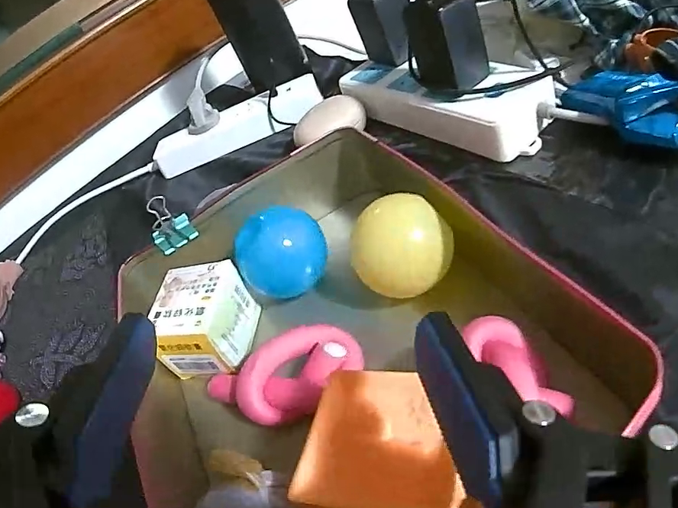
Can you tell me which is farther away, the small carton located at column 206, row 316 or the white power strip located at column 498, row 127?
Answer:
The white power strip, by depth.
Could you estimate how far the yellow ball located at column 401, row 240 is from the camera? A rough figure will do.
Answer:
Roughly 21 centimeters from the viewpoint.
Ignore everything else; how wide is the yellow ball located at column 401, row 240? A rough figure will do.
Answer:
5 centimeters or so.
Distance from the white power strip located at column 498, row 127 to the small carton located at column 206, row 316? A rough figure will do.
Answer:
Estimated: 21 centimeters.
